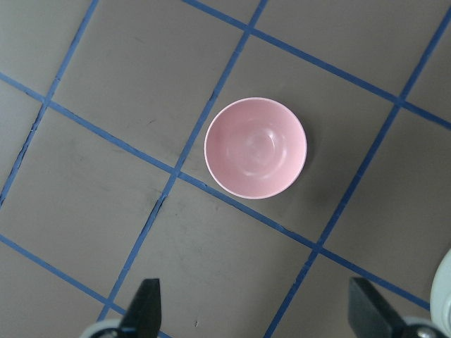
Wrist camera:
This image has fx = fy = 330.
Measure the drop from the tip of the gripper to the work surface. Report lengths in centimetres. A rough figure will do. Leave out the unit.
33

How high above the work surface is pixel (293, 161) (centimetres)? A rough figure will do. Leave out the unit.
3

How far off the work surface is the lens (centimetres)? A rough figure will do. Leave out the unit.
49

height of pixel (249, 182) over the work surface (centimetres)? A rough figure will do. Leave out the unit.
2

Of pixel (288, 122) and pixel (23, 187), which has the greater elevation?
pixel (288, 122)

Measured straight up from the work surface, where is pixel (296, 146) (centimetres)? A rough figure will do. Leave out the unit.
4

